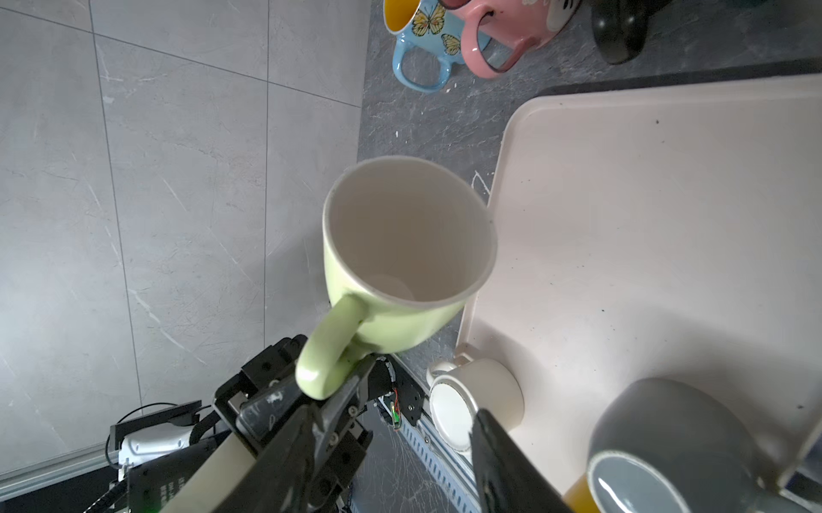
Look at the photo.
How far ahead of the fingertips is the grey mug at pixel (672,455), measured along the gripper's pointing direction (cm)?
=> 4.0 centimetres
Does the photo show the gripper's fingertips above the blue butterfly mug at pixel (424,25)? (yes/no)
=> no
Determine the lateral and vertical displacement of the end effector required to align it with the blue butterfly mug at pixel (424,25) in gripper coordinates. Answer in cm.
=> right: 3.9 centimetres, then up: 15.6 centimetres
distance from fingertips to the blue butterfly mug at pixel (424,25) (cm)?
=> 35.9 centimetres
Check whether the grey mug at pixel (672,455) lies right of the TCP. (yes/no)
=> yes
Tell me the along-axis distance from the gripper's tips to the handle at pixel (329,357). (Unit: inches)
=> 0.8 inches
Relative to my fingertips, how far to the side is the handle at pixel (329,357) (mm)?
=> left: 22 millimetres
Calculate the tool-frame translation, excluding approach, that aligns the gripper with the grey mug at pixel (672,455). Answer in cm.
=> right: 16.9 centimetres, then down: 8.9 centimetres
